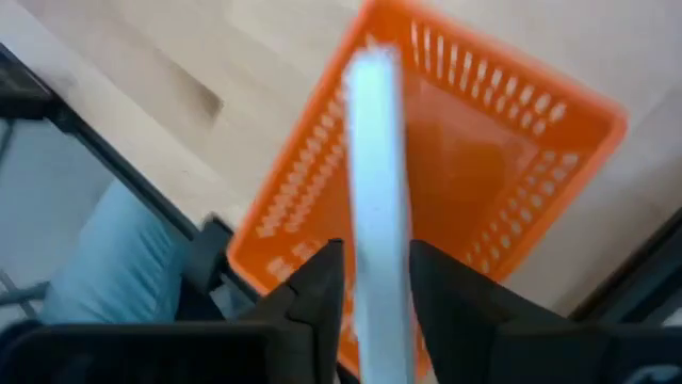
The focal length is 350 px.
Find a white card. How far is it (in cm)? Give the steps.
Position in the image: (372, 139)
Edge pixels: (352, 216), (410, 214)
Apparent size = sqrt((410 - 352)^2 + (216 - 214)^2) = 58 px
Physical size: about 1.9 cm
Distance = focal length * physical size / apparent size = 350 * 1.9 / 58 = 11.5 cm
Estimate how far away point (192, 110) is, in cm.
25.2
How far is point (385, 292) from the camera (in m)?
0.11
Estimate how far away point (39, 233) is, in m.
0.53
